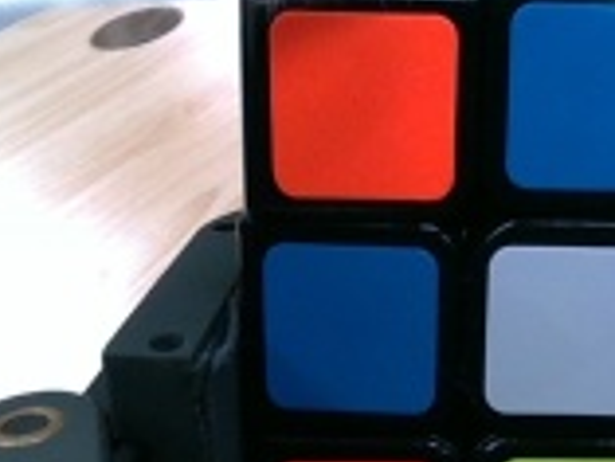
Seen from the camera, the spot at pixel (x=103, y=185) lies at a depth of 344 millimetres.
In this image, the depth of the spot at pixel (x=189, y=178) is roughly 335 millimetres.
The spot at pixel (x=256, y=366) appears at a camera distance of 80 millimetres.
Of the spot at pixel (x=127, y=279) and the spot at pixel (x=209, y=456), the one nearer the lens is the spot at pixel (x=209, y=456).
Taking depth into account, the spot at pixel (x=127, y=279) and the spot at pixel (x=189, y=178) are 58 millimetres apart.
The Euclidean distance from the spot at pixel (x=256, y=366) to the spot at pixel (x=209, y=456) measures 10 millimetres.
Of the spot at pixel (x=135, y=150) and the spot at pixel (x=432, y=201), the shallower in depth is the spot at pixel (x=432, y=201).
